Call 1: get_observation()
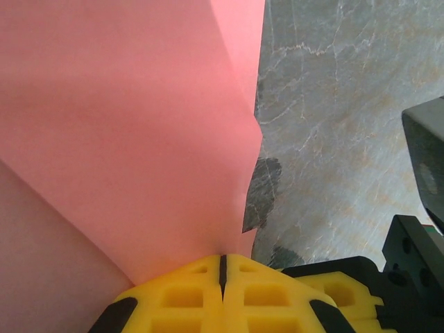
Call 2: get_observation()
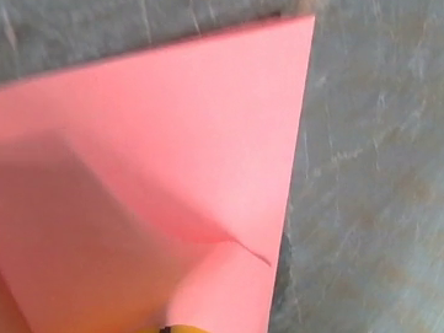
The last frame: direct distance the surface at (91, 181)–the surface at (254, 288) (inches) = 2.4
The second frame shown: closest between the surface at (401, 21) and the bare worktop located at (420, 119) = surface at (401, 21)
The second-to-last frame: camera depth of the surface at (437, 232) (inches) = 4.5
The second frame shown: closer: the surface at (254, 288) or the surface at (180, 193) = surface at (180, 193)
